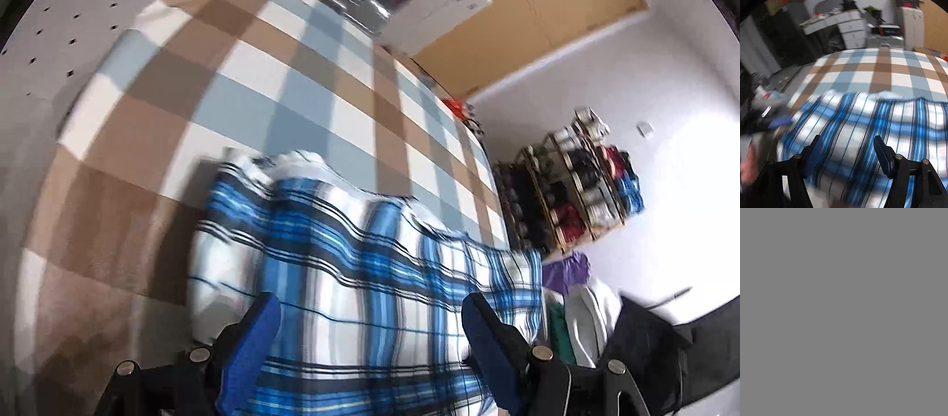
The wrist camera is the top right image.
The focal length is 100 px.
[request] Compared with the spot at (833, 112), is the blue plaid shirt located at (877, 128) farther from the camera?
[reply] no
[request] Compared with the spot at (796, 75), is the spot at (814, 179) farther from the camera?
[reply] no
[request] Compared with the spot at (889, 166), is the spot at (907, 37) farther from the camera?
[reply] yes
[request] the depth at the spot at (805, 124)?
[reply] approximately 21.5 cm
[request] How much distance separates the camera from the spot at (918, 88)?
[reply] approximately 21.1 cm
